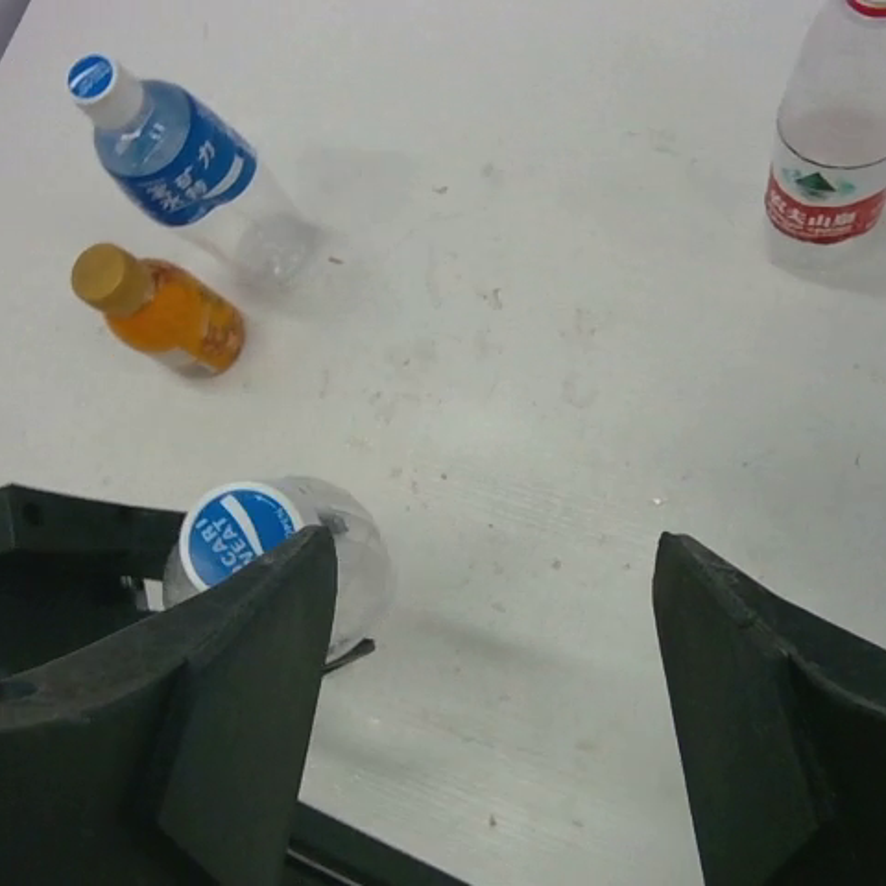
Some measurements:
If you rotated this photo by 180 degrees, would the blue-and-white cap seen at (102, 87) be the higher of the two, compared with the orange-gold cap seen at (113, 285)?
no

Would a line sliding down from the top of the photo reach the orange-gold cap seen at (113, 285) before the blue-and-white cap seen at (102, 87)?
no

